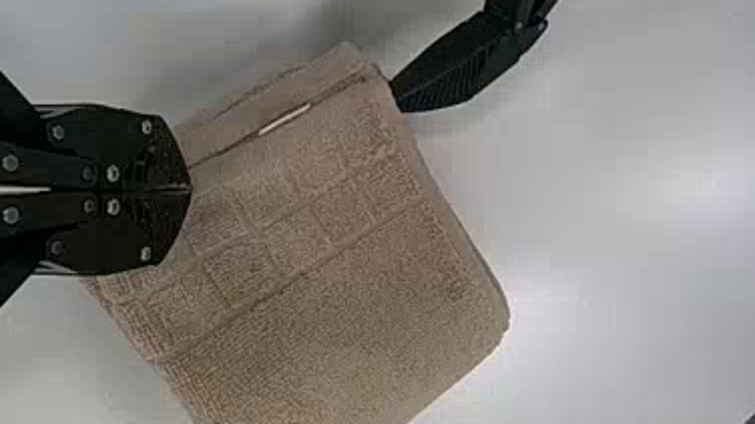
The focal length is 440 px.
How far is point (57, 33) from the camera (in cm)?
20.3
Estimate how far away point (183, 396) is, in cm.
20.4
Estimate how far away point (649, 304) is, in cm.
38.8
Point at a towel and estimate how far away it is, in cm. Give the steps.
Position in the image: (318, 312)
Opposite edges: (143, 356), (440, 193)
Size in pixels = sqrt((440 - 143)**2 + (356 - 193)**2) = 339 px
Physical size ~ 17.6 cm
Distance = focal length * physical size / size in pixels = 440 * 17.6 / 339 = 22.8 cm
